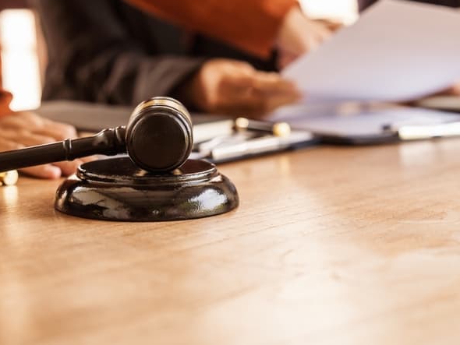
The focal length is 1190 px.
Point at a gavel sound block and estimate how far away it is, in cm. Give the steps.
Location: (149, 174)
Opposite edges: (57, 193), (211, 163)
Span in pixels = √((211 − 57)² + (193 − 163)²) = 157 px
Physical span ≈ 10.4 cm
Depth = focal length × physical span / span in pixels = 1190 × 10.4 / 157 = 78.8 cm
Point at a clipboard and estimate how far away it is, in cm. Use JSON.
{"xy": [384, 123], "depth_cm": 115.0}
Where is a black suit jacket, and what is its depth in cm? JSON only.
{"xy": [122, 29], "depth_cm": 154.9}
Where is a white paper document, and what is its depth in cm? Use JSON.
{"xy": [408, 51], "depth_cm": 114.6}
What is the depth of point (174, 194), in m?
0.782
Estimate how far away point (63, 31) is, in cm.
150.5
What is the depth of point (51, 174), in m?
0.888
